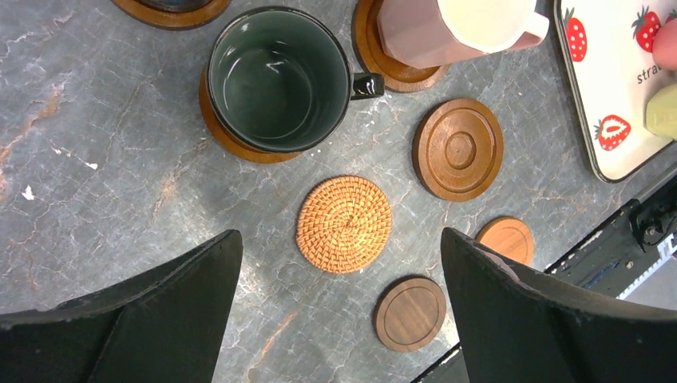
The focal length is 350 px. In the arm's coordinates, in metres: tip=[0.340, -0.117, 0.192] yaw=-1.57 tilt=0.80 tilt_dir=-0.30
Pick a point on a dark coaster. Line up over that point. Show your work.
Dark coaster: at (457, 157)
Spot straight below the gripper: (284, 189)
Offset right in the picture: about 0.184 m
Offset up in the picture: about 0.028 m
Picture right, in the arm's axes = (cos(yaw), sin(yaw)) = (cos(-1.57), sin(-1.57)) = (0.001, -1.000)
Picture up, in the arm's axes = (-sin(yaw), cos(yaw)) = (1.000, 0.001)
Move = offset right * picture right + offset up * picture up = 0.184 * (0.001, -1.000) + 0.028 * (1.000, 0.001) = (0.028, -0.184) m
New position = tip + move = (0.340, -0.117) + (0.028, -0.184) = (0.368, -0.301) m
Distance to move = sqrt(0.028^2 + (-0.184)^2) = 0.186 m
Lined up before the move (within 0.02 m)? 0.186 >= 0.02, so no
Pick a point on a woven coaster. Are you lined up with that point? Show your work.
Woven coaster: at (346, 217)
Spot straight below the gripper: (284, 189)
Offset right in the picture: about 0.060 m
Offset up in the picture: about -0.029 m
Picture right, in the arm's axes = (cos(yaw), sin(yaw)) = (cos(-1.57), sin(-1.57)) = (0.001, -1.000)
Picture up, in the arm's axes = (-sin(yaw), cos(yaw)) = (1.000, 0.001)
Move = offset right * picture right + offset up * picture up = 0.060 * (0.001, -1.000) + (-0.029) * (1.000, 0.001) = (-0.029, -0.060) m
New position = tip + move = (0.340, -0.117) + (-0.029, -0.060) = (0.311, -0.177) m
Distance to move = sqrt((-0.029)^2 + (-0.060)^2) = 0.067 m
Lined up (within 0.02 m)? 0.067 >= 0.02, so no
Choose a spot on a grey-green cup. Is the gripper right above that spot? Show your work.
Grey-green cup: at (283, 85)
Spot straight below the gripper: (284, 189)
Offset right in the picture: about -0.001 m
Offset up in the picture: about 0.092 m
Picture right, in the arm's axes = (cos(yaw), sin(yaw)) = (cos(-1.57), sin(-1.57)) = (0.001, -1.000)
Picture up, in the arm's axes = (-sin(yaw), cos(yaw)) = (1.000, 0.001)
Move = offset right * picture right + offset up * picture up = -0.001 * (0.001, -1.000) + 0.092 * (1.000, 0.001) = (0.092, 0.001) m
New position = tip + move = (0.340, -0.117) + (0.092, 0.001) = (0.432, -0.116) m
Distance to move = sqrt(0.092^2 + 0.001^2) = 0.092 m
Lined up (within 0.02 m)? 0.092 >= 0.02, so no
